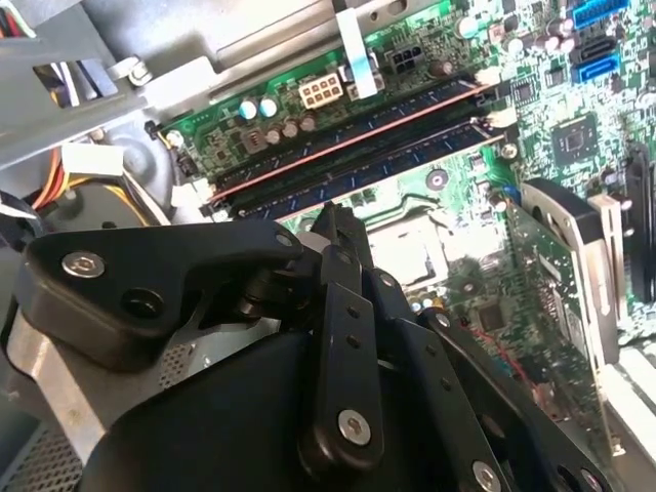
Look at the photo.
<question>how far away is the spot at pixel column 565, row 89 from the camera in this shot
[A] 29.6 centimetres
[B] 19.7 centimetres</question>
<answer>B</answer>
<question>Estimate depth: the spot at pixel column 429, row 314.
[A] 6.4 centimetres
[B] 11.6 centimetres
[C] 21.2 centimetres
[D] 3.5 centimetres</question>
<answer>B</answer>
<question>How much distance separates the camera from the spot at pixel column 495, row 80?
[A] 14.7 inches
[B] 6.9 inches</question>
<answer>B</answer>
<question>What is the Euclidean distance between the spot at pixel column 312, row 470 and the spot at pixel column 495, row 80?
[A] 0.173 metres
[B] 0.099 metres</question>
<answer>A</answer>
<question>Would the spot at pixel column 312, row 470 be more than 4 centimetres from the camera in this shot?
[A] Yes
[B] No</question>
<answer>A</answer>
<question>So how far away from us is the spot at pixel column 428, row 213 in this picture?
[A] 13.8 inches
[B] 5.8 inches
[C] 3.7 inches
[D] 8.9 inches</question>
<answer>D</answer>
